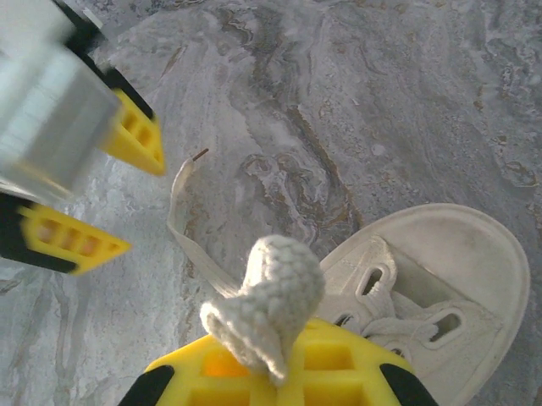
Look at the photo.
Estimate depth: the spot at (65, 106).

Roughly 9.3 cm.

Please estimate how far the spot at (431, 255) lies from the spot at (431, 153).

Around 10.9 cm.

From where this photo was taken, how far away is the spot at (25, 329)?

It's roughly 26.9 cm from the lens.

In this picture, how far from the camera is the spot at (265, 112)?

It's about 30.6 cm away.

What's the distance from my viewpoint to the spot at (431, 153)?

I'd say 24.4 cm.

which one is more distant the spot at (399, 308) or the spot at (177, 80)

It's the spot at (177, 80).

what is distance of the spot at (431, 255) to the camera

It's 16.3 cm away.

